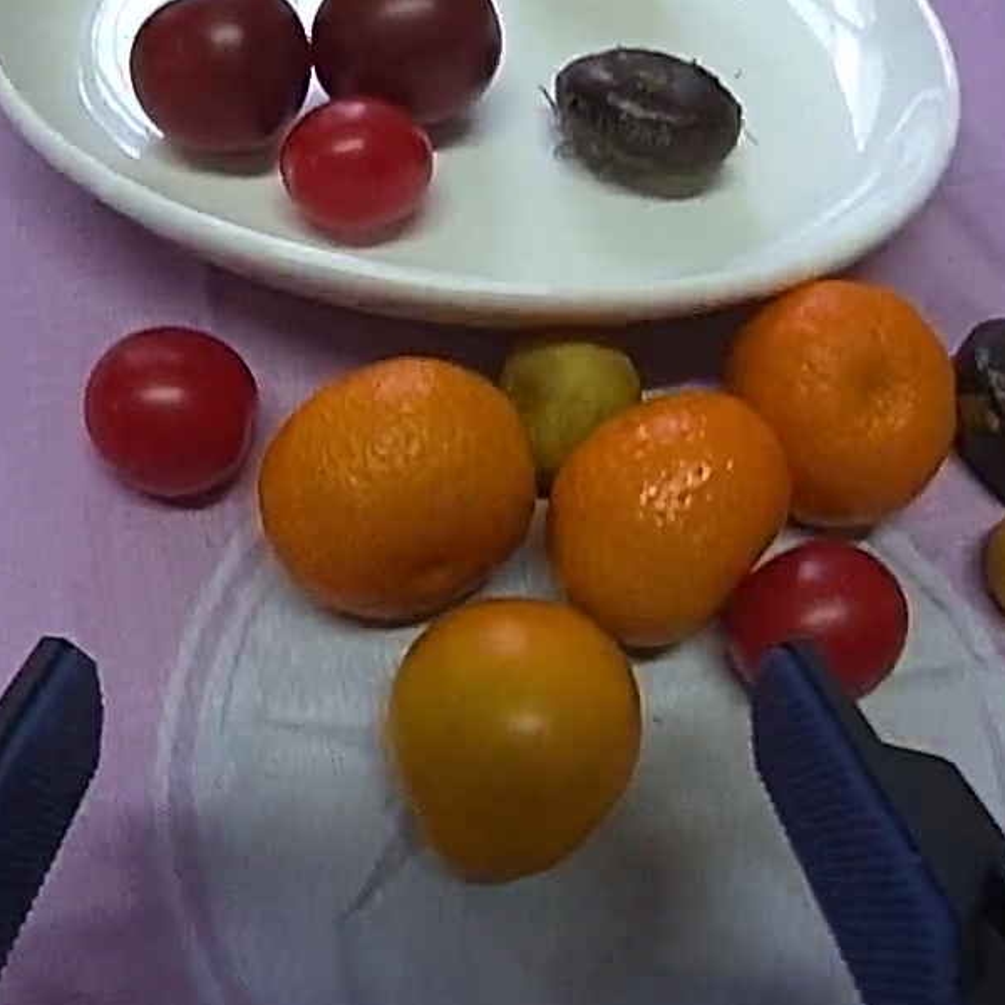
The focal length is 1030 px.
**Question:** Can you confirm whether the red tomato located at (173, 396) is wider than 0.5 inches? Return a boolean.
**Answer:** True

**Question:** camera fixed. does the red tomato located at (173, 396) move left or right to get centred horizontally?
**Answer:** right

